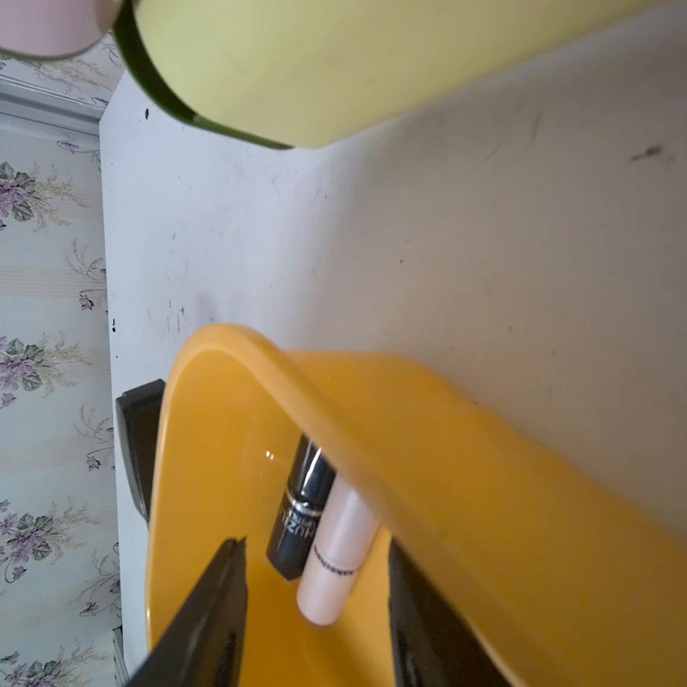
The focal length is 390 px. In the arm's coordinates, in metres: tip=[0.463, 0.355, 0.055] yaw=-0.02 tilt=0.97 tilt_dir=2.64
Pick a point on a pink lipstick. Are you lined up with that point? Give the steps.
Pink lipstick: pixel (336, 553)
Spot straight below the gripper: (424, 506)
Error right in the image ≈ -0.022 m
Error up in the image ≈ -0.019 m
Image right, in the arm's axes = (cos(yaw), sin(yaw)) = (cos(-0.02), sin(-0.02)) = (1.000, -0.020)
Image up, in the arm's axes = (-sin(yaw), cos(yaw)) = (0.020, 1.000)
Move = error right × image right + error up × image up = -0.022 × (1.000, -0.020) + (-0.019) × (0.020, 1.000) = (-0.022, -0.019) m
Goal = tip + move = (0.463, 0.355) + (-0.022, -0.019) = (0.441, 0.336) m
Distance to move = √((-0.022)² + (-0.019)²) = 0.029 m
Lined up (within 0.02 m)? 0.029 ≥ 0.02, so no
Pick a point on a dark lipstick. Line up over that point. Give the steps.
Dark lipstick: pixel (300, 510)
Spot straight below the gripper: (424, 506)
Error right in the image ≈ -0.039 m
Error up in the image ≈ -0.011 m
Image right, in the arm's axes = (cos(yaw), sin(yaw)) = (cos(-0.02), sin(-0.02)) = (1.000, -0.020)
Image up, in the arm's axes = (-sin(yaw), cos(yaw)) = (0.020, 1.000)
Move = error right × image right + error up × image up = -0.039 × (1.000, -0.020) + (-0.011) × (0.020, 1.000) = (-0.039, -0.010) m
Goal = tip + move = (0.463, 0.355) + (-0.039, -0.010) = (0.424, 0.345) m
Distance to move = √((-0.039)² + (-0.010)²) = 0.040 m
Lined up already (within 0.02 m)? 0.040 ≥ 0.02, so no
